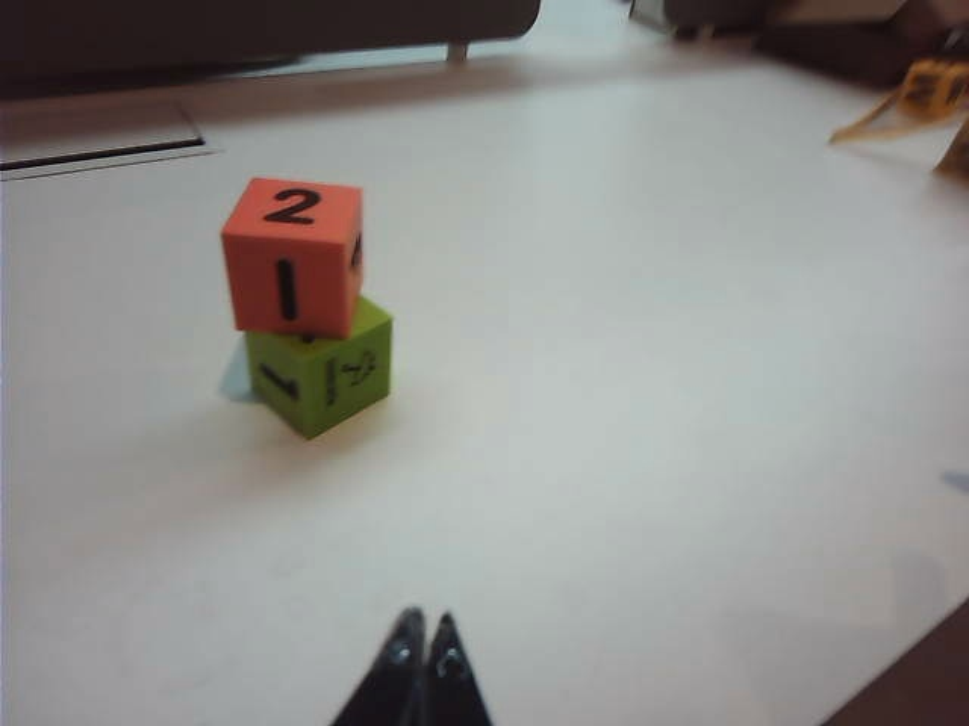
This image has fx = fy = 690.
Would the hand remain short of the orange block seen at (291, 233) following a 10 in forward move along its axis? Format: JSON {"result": false}
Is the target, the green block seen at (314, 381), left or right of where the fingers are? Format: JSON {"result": "left"}
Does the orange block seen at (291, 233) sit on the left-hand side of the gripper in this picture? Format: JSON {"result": true}
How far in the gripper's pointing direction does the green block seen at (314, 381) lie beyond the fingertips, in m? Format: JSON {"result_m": 0.208}
